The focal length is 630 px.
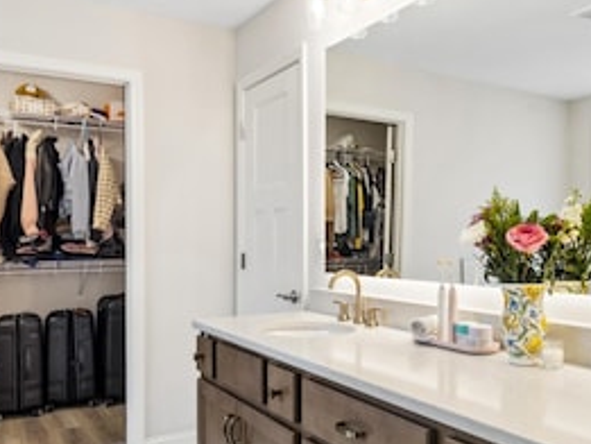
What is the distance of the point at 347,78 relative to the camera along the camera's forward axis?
260 centimetres

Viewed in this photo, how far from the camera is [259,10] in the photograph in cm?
339

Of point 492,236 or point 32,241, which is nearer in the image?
point 492,236

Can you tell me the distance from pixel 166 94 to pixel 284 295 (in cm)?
131

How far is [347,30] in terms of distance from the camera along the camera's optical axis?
2571 millimetres

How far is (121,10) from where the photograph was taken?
348 centimetres

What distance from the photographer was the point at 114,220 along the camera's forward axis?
14.9 ft

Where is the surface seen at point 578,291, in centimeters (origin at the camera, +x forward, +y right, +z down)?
(157, 76, 19)

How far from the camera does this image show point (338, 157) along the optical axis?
2.71 m

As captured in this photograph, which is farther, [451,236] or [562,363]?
[451,236]

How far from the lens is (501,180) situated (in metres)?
1.83

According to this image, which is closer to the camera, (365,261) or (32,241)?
(365,261)

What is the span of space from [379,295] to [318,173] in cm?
67

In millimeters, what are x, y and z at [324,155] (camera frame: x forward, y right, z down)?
(2789, 151, -290)

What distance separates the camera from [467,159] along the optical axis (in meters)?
2.00

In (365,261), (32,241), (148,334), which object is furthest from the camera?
(32,241)

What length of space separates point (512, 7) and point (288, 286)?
5.58 ft

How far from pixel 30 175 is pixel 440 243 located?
3043mm

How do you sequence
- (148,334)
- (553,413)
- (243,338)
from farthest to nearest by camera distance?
(148,334) → (243,338) → (553,413)

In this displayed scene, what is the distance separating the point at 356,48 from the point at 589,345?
1.52 metres

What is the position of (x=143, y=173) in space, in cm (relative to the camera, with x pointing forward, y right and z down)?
(349, -76, -25)

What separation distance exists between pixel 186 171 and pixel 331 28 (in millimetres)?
1282

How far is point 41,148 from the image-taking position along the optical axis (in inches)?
171
